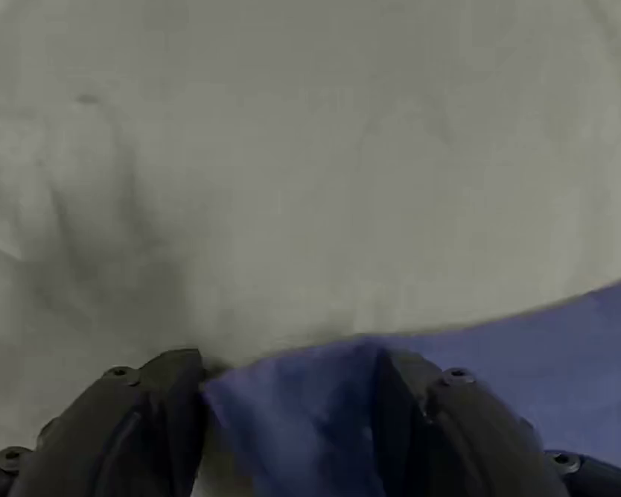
1. How far back is the surface at 474,21 relative to the surface at 6,188, as seen by the camera?
3.0 centimetres
2. If I drew a straight line from the surface at 225,182 to the surface at 488,106, how long would it be?
9.5 centimetres
3. From the camera, how far is the surface at 225,182?
12.3 centimetres
4. For this image, determine the depth of the surface at 340,70.
13.1 centimetres
5. Would the surface at 503,328 be more than 30 centimetres from the camera in this shot?
No
